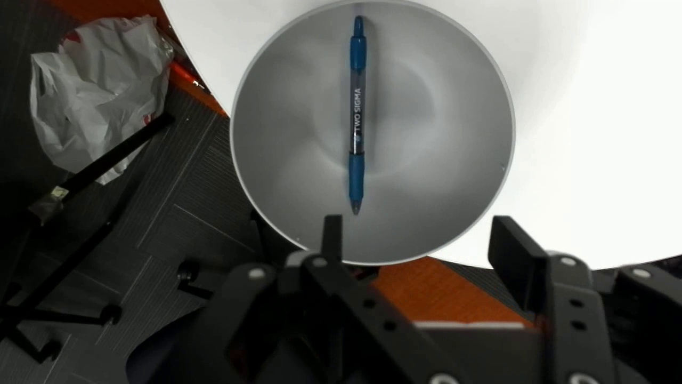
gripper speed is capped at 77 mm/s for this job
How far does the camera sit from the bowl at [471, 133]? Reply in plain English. The camera is 26.2 centimetres from the bowl at [471, 133].
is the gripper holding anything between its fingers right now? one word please no
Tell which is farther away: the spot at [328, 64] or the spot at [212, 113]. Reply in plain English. The spot at [212, 113] is more distant.
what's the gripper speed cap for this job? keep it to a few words 77 mm/s
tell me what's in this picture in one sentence a blue pen lies in a round grey bowl on a white table, with black gripper fingers at the bottom and a plastic bag and chair legs over a dark floor on the left.
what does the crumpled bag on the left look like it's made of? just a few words thin white plastic
